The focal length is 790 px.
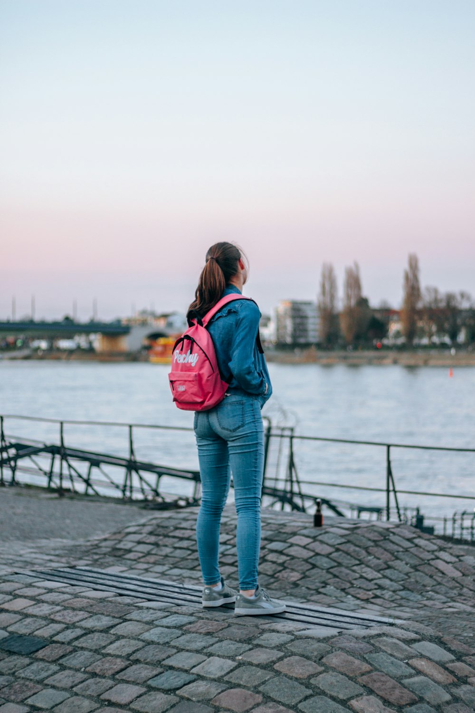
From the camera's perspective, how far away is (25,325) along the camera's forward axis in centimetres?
7500

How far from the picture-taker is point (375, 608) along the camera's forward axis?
218 inches

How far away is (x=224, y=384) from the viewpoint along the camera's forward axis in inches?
155

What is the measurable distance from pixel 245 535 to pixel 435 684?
3.68 ft

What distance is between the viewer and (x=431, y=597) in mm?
5961

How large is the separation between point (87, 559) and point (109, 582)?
5.70 ft

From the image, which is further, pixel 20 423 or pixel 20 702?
pixel 20 423

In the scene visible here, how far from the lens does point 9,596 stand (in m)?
4.60

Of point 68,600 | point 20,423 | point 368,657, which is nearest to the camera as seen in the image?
point 368,657

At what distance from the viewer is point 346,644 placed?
3.55 meters

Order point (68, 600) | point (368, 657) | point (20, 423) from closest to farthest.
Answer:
point (368, 657)
point (68, 600)
point (20, 423)

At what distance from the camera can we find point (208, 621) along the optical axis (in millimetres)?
3971

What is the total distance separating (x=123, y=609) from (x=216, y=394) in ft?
4.32

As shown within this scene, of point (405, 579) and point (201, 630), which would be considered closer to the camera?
point (201, 630)

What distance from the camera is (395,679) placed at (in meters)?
3.35

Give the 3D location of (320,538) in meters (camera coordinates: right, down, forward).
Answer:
(0.69, 1.52, 6.63)

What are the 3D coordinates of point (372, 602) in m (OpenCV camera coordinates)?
(0.97, 1.77, 5.71)

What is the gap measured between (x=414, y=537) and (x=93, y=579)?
10.4 feet

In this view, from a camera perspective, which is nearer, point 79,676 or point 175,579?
point 79,676

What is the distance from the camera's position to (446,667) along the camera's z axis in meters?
3.62

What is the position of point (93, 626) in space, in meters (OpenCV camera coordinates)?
(-0.73, 1.38, 4.04)

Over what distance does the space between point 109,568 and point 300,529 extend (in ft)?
5.45

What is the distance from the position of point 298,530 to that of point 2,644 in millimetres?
3317
